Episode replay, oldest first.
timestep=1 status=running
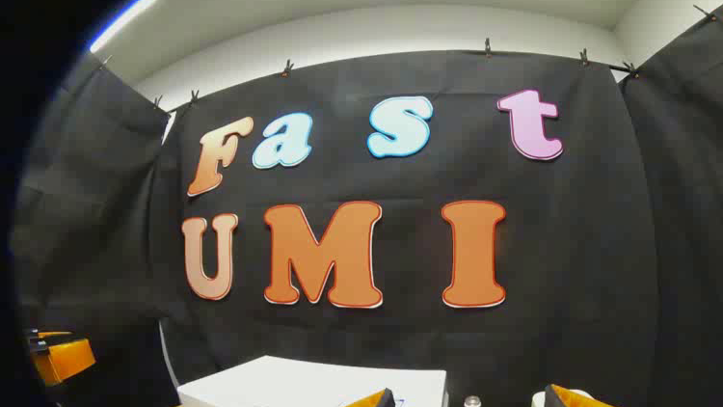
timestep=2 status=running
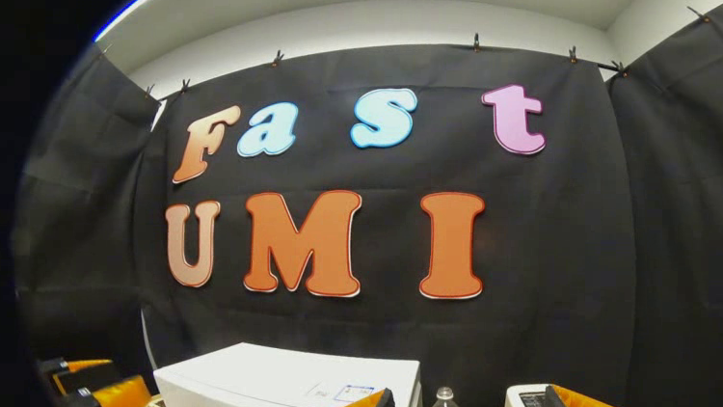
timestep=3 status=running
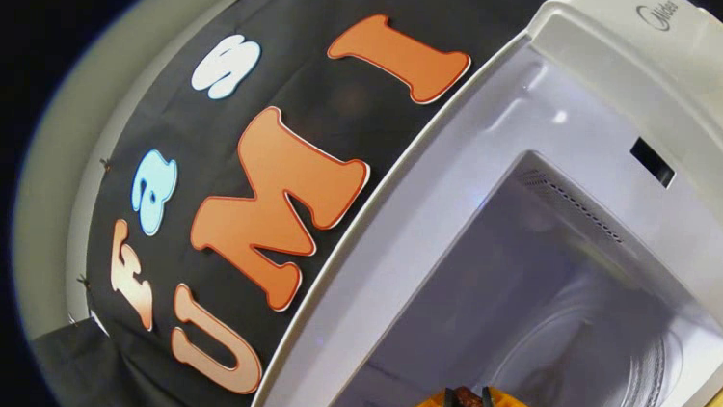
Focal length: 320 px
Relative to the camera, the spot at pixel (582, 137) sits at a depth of 8 cm.
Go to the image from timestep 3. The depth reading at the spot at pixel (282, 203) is 61 cm.
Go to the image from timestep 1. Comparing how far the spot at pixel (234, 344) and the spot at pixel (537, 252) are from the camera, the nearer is the spot at pixel (537, 252).
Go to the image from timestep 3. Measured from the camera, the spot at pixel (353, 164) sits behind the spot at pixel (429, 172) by 48 cm.
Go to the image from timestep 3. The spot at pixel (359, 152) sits 57 cm from the camera.
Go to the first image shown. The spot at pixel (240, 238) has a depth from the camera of 95 cm.
